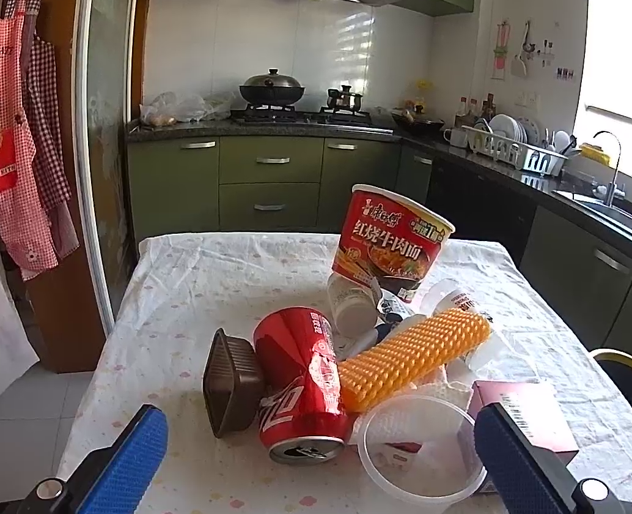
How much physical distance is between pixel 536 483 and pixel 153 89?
7.009 ft

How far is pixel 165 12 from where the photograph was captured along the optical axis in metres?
1.587

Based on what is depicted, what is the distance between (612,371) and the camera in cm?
50.8

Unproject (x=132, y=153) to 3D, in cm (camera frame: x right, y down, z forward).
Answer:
(-76.0, -45.2, 140.5)

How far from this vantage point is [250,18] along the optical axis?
174.3cm

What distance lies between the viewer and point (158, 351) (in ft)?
1.135

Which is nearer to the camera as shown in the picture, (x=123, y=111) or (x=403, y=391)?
(x=403, y=391)

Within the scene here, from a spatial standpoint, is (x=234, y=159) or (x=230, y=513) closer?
(x=230, y=513)

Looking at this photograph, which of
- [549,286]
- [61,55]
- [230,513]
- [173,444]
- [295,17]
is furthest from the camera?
[295,17]

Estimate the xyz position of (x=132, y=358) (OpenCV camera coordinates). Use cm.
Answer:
(-18.2, 9.5, 33.1)

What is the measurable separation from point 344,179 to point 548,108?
1.072 meters

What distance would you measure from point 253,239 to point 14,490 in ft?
3.463

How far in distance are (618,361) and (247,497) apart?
0.624m

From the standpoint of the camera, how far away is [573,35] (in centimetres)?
120.6

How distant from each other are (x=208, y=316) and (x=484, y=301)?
373 mm

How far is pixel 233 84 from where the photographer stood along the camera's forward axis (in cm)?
186.3

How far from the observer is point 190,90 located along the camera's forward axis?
180.3cm

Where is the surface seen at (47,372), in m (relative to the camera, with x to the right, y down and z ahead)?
(-1.038, 0.406, 1.129)

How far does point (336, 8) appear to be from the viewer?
1.844 metres

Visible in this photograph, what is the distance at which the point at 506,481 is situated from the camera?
0.252 feet

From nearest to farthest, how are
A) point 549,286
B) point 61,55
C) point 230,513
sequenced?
1. point 230,513
2. point 61,55
3. point 549,286

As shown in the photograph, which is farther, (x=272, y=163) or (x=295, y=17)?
(x=295, y=17)

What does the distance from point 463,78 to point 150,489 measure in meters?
2.264
